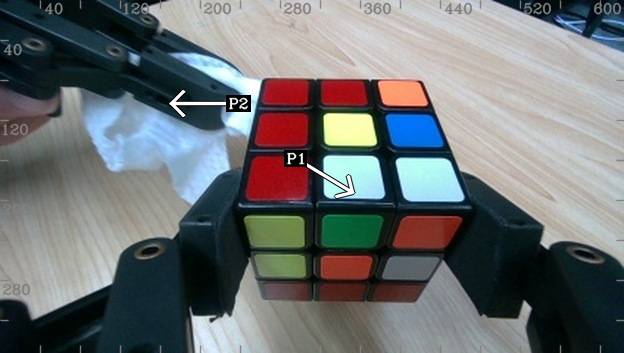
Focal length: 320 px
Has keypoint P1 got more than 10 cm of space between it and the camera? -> no
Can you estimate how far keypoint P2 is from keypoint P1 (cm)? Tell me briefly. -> Looks like 9 cm.
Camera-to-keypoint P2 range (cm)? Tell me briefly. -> Around 13 cm.
